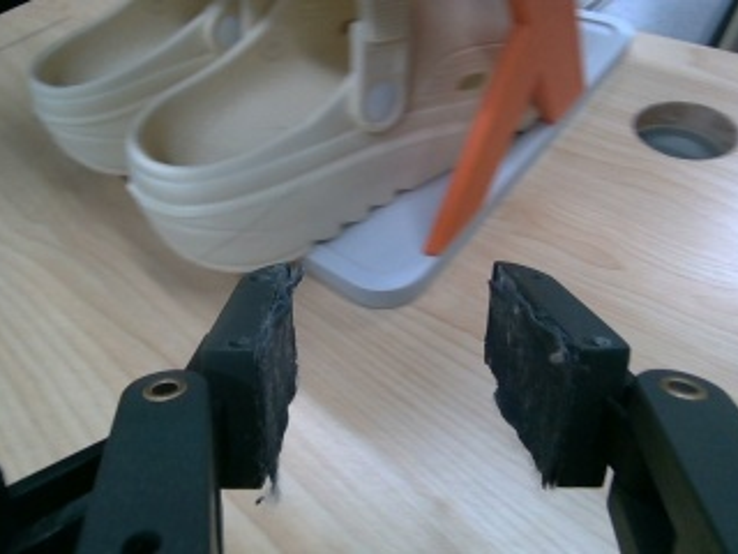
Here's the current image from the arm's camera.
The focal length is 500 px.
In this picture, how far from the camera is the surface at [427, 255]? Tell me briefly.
Depth: 0.212m.
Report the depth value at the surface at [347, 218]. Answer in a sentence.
The camera is 0.219m from the surface at [347, 218].
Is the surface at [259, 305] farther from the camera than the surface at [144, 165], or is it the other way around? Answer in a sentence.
The surface at [144, 165] is farther.
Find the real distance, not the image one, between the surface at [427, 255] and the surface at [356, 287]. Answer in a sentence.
The distance is about 0.033m.
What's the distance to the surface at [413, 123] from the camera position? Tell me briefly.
Estimated at 0.213m.
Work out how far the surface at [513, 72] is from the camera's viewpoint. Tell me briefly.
Estimated at 0.184m.
